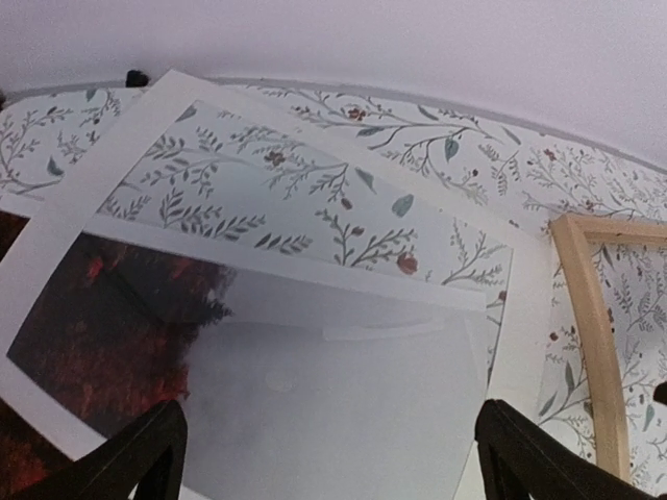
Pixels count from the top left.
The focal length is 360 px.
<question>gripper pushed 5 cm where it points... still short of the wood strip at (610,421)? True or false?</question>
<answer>True</answer>
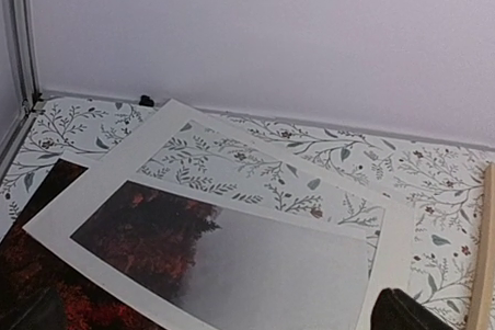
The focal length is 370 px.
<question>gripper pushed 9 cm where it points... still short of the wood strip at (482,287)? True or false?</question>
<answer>True</answer>
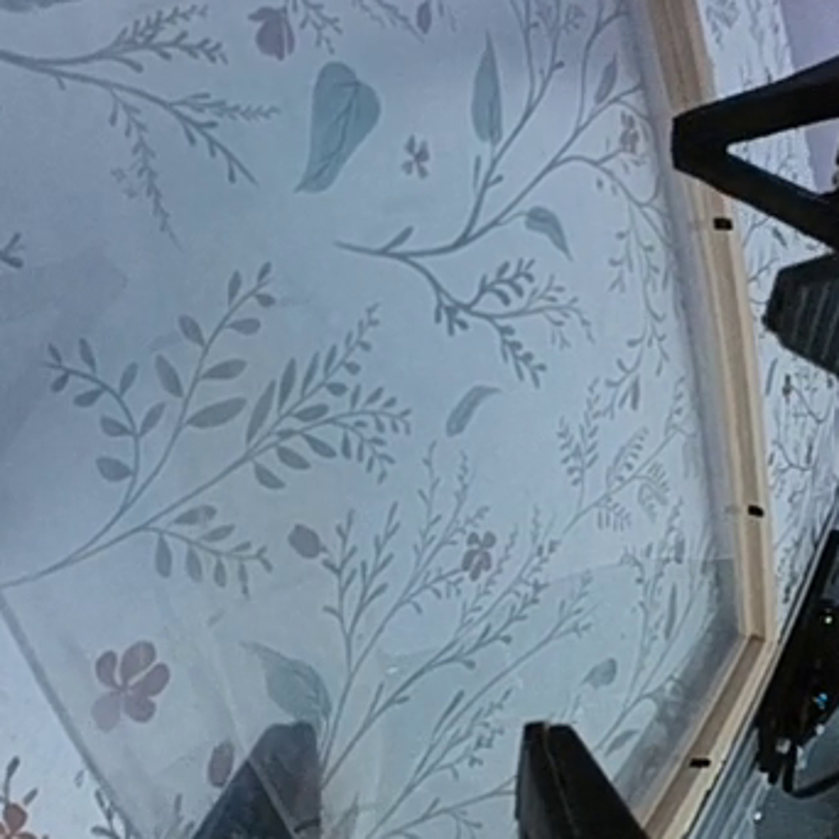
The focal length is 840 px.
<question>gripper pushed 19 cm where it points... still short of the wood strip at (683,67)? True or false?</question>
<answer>True</answer>
